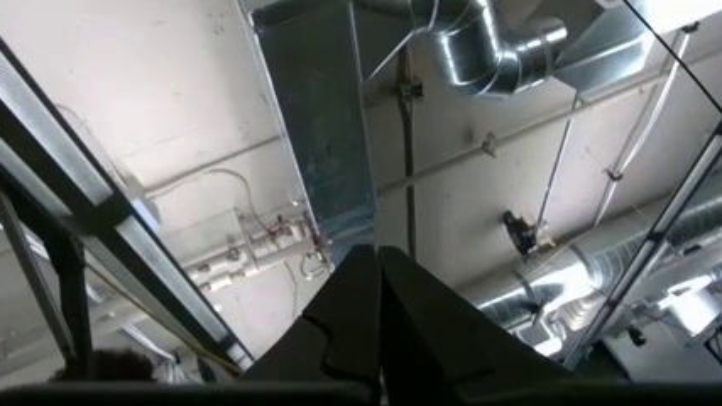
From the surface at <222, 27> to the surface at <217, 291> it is 4 ft.
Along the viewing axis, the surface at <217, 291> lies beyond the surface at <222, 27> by 2 ft.
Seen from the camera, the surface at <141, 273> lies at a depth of 5 ft.
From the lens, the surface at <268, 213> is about 8 ft away.
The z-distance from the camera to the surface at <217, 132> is 7 ft.
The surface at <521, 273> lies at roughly 9 ft from the camera.
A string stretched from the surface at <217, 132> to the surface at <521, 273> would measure 5 ft.
